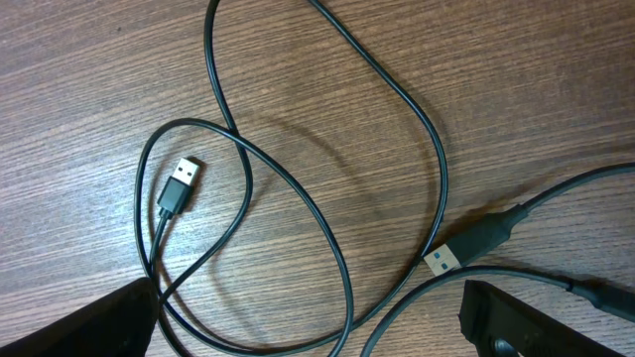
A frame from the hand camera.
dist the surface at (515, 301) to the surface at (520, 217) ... 87 millimetres
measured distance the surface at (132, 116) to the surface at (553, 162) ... 226 millimetres
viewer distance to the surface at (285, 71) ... 173 millimetres
